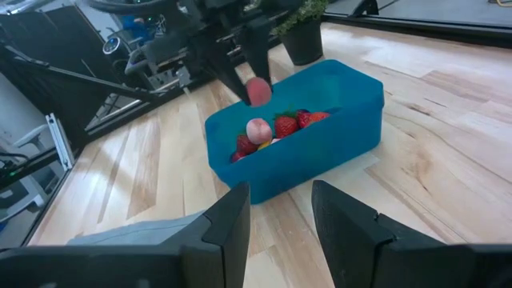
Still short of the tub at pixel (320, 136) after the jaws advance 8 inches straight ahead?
No.
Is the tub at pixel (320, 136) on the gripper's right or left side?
Right.
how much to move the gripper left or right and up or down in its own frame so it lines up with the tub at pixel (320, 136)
2.0 inches to the right, 0.9 inches down.
